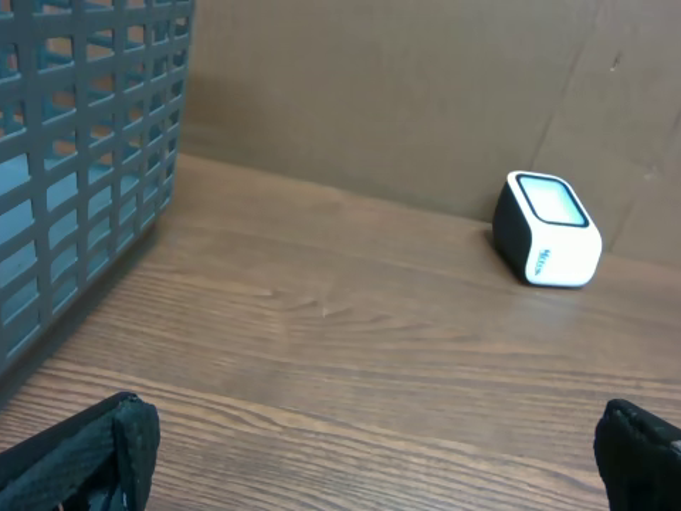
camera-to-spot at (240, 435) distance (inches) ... 11
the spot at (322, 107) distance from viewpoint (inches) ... 23
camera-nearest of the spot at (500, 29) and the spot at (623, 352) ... spot at (623, 352)
